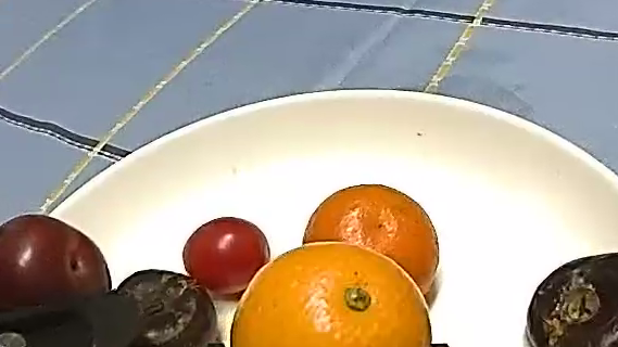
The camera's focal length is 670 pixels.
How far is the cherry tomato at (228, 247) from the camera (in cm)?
24.0
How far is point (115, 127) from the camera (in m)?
0.367
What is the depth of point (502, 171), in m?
0.251
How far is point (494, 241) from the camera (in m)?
0.243
